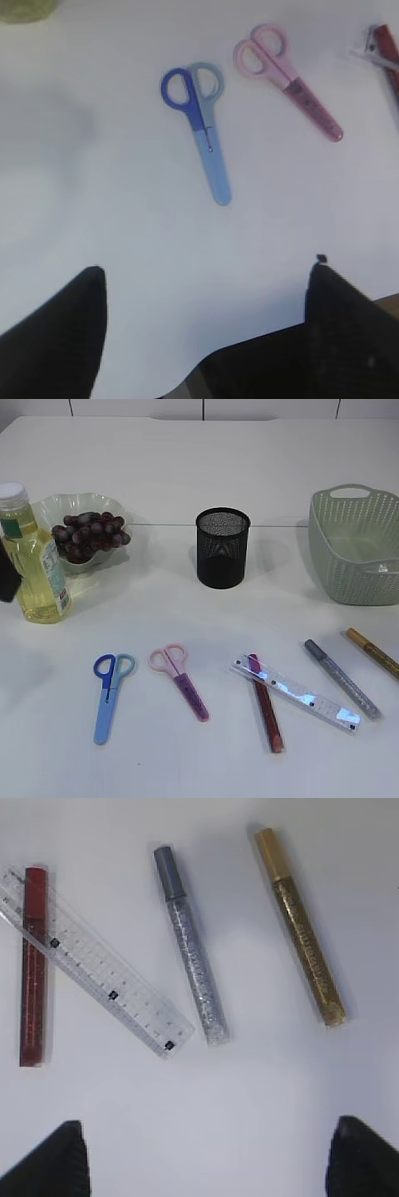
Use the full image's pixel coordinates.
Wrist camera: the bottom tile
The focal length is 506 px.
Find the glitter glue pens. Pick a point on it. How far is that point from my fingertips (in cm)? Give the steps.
Where the fingertips would meet: pixel (205, 1132), depth ≈ 12.1 cm
Glitter glue pens: pixel (190, 943), depth ≈ 32.2 cm
Ahead = object depth − fingertip depth = 32.2 − 12.1 = 20.1 cm
Right of the fingertips ≈ -1.1 cm
Down from the fingertips ≈ -7.8 cm
Distance = √(ahead² + right² + down²) = √(20.1² + (-1.1)² + (-7.8)²) = 21.6 cm
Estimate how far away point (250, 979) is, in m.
0.331
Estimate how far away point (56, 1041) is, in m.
0.347
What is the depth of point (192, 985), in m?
0.327
